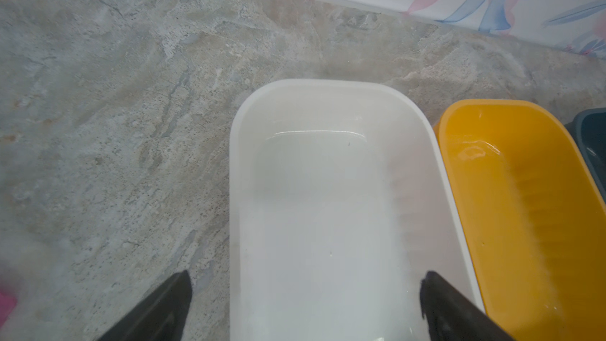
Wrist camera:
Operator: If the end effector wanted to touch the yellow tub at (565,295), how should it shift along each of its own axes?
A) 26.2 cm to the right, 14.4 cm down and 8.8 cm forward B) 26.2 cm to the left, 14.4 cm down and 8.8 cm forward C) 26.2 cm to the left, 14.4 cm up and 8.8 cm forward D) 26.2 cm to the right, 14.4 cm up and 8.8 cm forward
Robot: A
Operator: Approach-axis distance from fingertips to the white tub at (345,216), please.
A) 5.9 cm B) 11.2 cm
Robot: B
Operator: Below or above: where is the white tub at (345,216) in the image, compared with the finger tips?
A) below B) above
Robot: B
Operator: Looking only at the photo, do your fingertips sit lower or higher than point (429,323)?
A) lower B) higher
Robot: B
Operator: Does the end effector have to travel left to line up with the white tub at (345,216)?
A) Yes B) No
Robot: B
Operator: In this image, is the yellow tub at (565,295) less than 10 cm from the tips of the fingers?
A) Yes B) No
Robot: B
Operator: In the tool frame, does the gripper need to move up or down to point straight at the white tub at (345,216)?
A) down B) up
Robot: A
